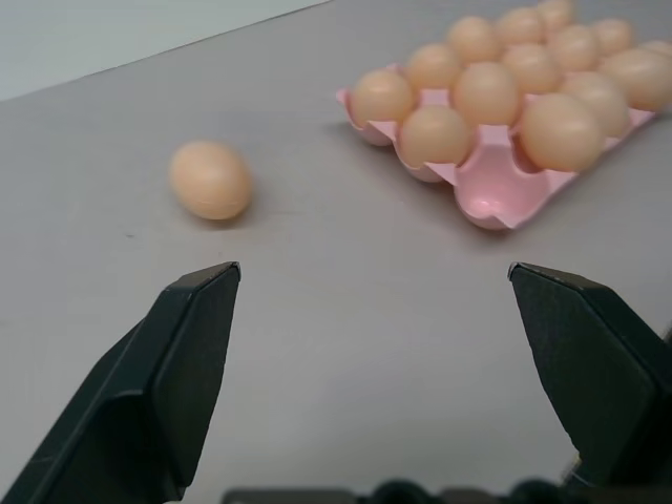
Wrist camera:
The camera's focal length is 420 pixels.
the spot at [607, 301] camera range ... 73 millimetres
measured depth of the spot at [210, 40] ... 338 millimetres
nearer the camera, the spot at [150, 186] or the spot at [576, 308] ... the spot at [576, 308]
